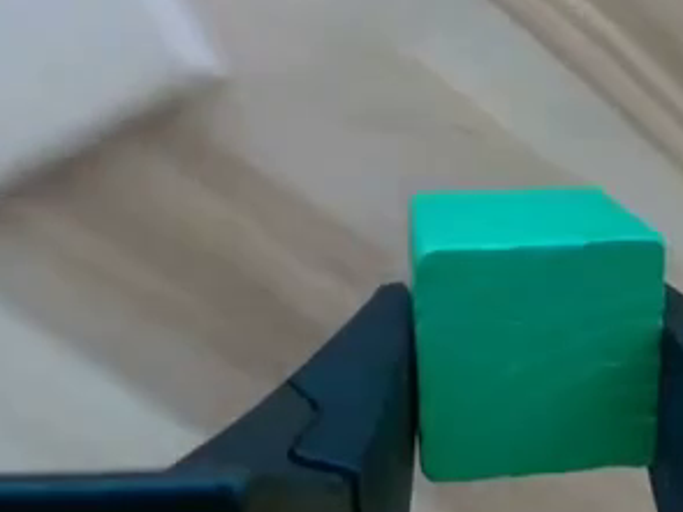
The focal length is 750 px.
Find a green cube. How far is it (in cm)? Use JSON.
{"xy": [540, 262], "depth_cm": 8.6}
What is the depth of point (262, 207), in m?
0.16
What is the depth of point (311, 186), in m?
0.16
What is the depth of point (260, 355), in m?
0.16
